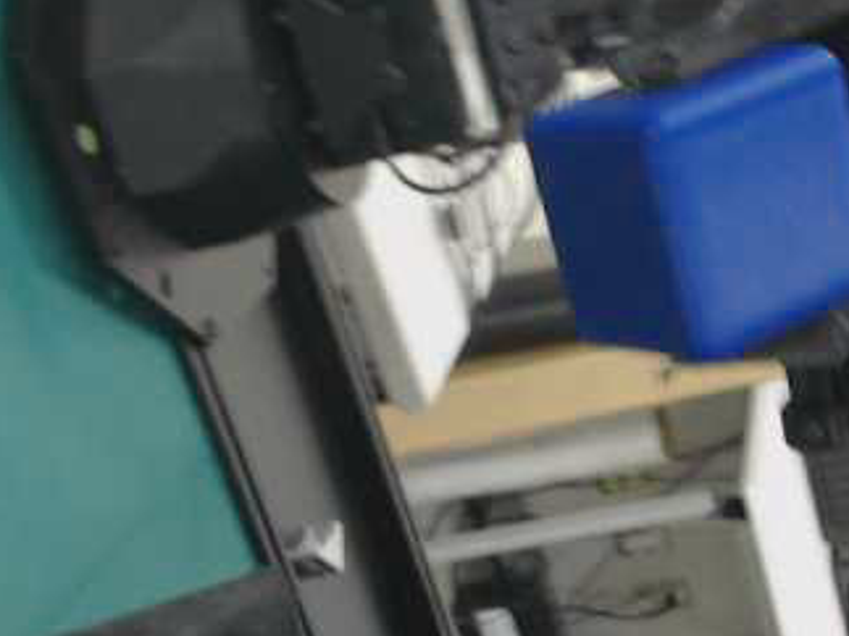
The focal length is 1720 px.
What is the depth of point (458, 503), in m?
2.373
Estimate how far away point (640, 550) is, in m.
2.670
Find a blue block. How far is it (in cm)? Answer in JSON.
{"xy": [708, 211], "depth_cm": 25.1}
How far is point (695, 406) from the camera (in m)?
2.360
